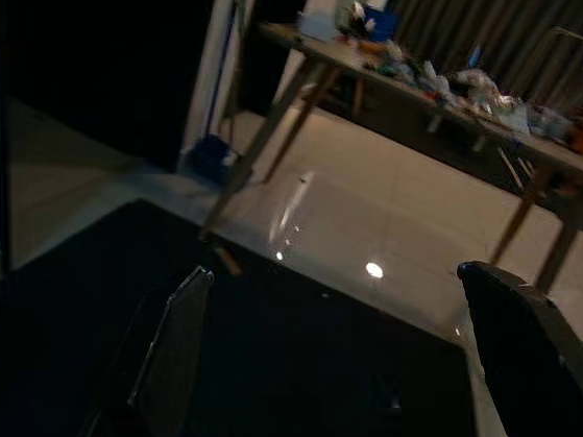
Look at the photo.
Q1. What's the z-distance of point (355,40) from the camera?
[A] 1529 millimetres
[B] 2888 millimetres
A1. [A] 1529 millimetres

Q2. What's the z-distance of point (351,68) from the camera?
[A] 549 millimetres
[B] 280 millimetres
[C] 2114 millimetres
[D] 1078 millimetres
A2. [D] 1078 millimetres

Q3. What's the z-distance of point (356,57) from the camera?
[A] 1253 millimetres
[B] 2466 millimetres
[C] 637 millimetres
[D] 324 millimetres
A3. [A] 1253 millimetres

